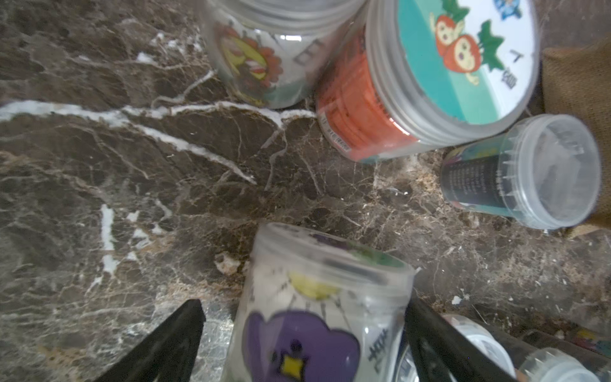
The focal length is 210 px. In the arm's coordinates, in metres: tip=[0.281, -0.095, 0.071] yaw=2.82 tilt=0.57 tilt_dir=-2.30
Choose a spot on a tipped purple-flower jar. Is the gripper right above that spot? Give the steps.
Tipped purple-flower jar: at (314, 314)
Going straight down, the gripper lands at: (303, 311)
Error right in the picture ~ -0.002 m
Error up in the picture ~ 0.010 m
Picture right, in the arm's axes = (cos(yaw), sin(yaw)) = (cos(2.82), sin(2.82)) = (-0.949, 0.316)
Picture up, in the arm's axes = (-sin(yaw), cos(yaw)) = (-0.316, -0.949)
Move = error right * picture right + error up * picture up = -0.002 * (-0.949, 0.316) + 0.010 * (-0.316, -0.949) = (-0.001, -0.010) m
Goal = tip + move = (0.281, -0.095) + (-0.001, -0.010) = (0.280, -0.105) m
Distance to move = sqrt((-0.001)**2 + (-0.010)**2) = 0.010 m
Lined up (within 0.02 m)? 0.010 < 0.02, so yes
